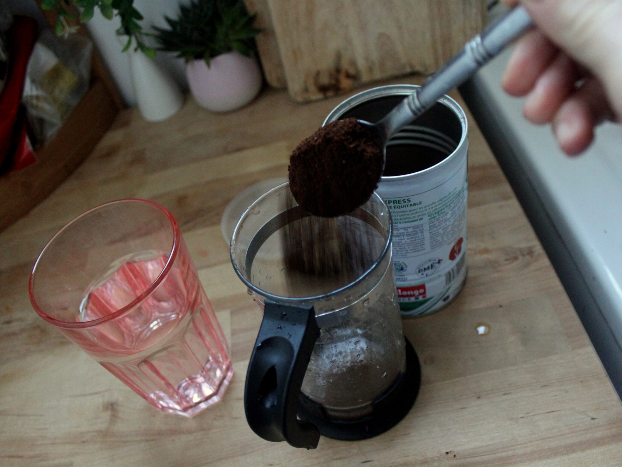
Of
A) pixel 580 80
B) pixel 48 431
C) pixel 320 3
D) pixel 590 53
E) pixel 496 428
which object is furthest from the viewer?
pixel 320 3

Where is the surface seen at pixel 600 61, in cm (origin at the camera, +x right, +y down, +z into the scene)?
(14, -8, 24)

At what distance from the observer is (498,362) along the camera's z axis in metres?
0.45

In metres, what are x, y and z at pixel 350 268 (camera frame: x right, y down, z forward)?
(0.03, 0.03, 0.42)

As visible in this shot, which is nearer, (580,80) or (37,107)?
(580,80)

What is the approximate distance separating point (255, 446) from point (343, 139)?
276 mm

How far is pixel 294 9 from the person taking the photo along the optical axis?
618 millimetres

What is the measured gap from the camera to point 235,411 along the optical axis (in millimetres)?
465

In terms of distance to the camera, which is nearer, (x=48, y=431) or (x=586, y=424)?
(x=586, y=424)

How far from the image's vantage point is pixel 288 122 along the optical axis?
2.31 feet

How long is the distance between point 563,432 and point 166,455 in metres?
0.32

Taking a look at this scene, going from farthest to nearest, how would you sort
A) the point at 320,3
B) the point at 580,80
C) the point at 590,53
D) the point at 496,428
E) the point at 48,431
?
1. the point at 320,3
2. the point at 48,431
3. the point at 496,428
4. the point at 580,80
5. the point at 590,53

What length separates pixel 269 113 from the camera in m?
0.73

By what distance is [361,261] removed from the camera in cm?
41

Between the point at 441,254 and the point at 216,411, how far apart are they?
0.24 m

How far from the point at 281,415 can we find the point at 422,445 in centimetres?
17

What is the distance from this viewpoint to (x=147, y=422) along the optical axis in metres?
0.47

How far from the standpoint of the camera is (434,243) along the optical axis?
0.40 metres

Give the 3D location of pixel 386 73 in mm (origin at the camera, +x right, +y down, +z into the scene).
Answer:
(101, -214, 692)

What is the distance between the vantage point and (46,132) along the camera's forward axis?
2.25 feet

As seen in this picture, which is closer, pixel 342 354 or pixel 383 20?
pixel 342 354

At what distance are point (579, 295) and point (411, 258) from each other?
0.80 ft

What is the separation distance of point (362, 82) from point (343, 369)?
436mm
